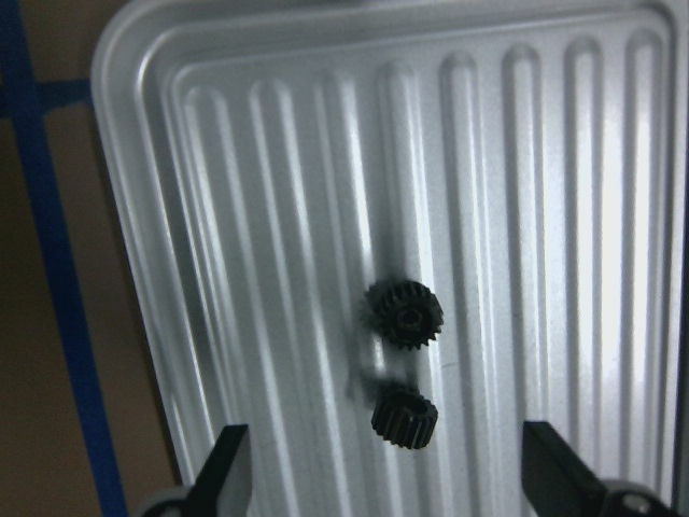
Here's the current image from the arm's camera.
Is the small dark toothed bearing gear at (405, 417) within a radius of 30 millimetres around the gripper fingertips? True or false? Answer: True
